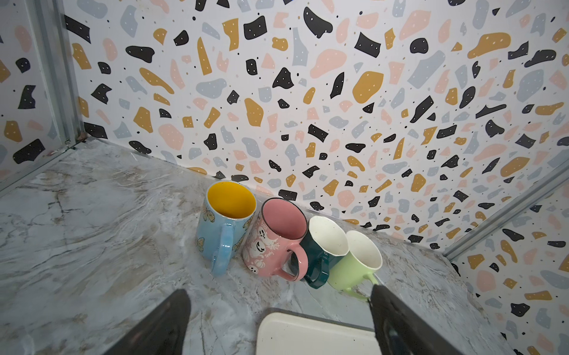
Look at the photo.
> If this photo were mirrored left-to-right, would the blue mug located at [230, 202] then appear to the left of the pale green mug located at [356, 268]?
no
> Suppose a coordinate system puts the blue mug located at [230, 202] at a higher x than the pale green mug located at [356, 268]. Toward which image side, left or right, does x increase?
left
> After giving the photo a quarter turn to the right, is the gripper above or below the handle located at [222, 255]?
below
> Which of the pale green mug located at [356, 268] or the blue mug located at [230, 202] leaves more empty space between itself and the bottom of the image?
the blue mug
